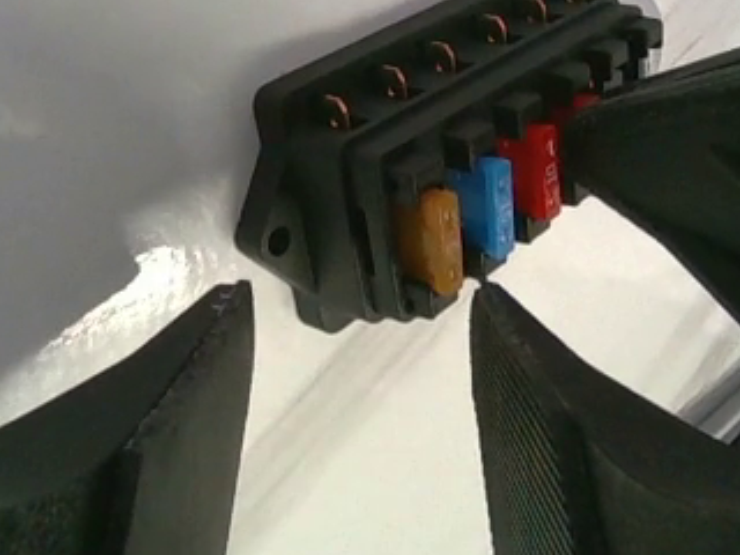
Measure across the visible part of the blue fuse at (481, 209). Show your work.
Real span ≈ 1.8 cm
Opposite edges: (479, 158), (484, 253)
Apparent span = √((484 - 479)² + (253 - 158)²) = 95 px
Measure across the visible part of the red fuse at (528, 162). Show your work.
Real span ≈ 1.8 cm
Opposite edges: (526, 128), (533, 218)
Apparent span = √((533 - 526)² + (218 - 128)²) = 90 px
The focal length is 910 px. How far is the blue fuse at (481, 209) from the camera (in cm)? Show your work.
Distance from the camera = focal length · real span / apparent span = 910 · 1.8 / 95 = 17.2 cm
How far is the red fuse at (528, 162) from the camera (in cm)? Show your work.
Distance from the camera = focal length · real span / apparent span = 910 · 1.8 / 90 = 18.2 cm
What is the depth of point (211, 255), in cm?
16.7
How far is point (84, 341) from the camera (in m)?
0.151
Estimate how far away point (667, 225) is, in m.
0.169
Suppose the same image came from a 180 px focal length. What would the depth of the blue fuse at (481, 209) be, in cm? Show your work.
Distance from the camera = focal length · real span / apparent span = 180 · 1.8 / 95 = 3.4 cm
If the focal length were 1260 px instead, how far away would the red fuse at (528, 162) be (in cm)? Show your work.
Distance from the camera = focal length · real span / apparent span = 1260 · 1.8 / 90 = 25.2 cm
